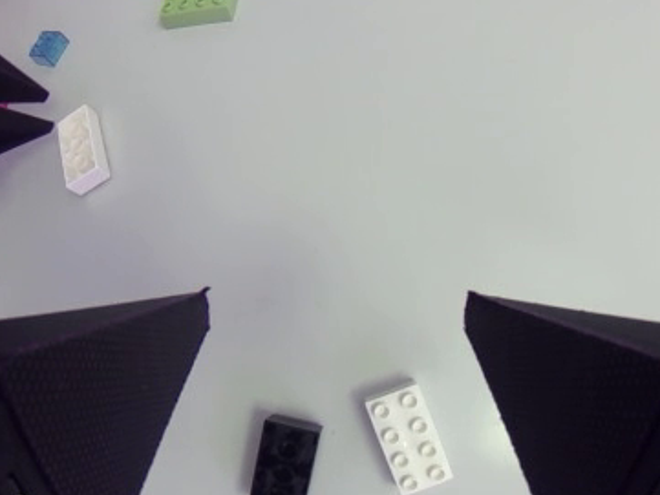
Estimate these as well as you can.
Which is at a greater distance from the camera, the spot at [53, 185] or the spot at [375, 459]?
spot at [53, 185]
If you measured straight from the spot at [158, 486] to the spot at [501, 470] with a ruler, what would you get? I need it in mm. Just the number.
222
Estimate the camera's range to the spot at [125, 200]. I need it in mm. Just the number.
276
What's the length of the vector from the spot at [375, 459] to the spot at [529, 61]? I need it in mm. Just the number.
299
Where along the depth axis is the spot at [529, 61], counting from the camera? I need it in mm. Just the number.
269
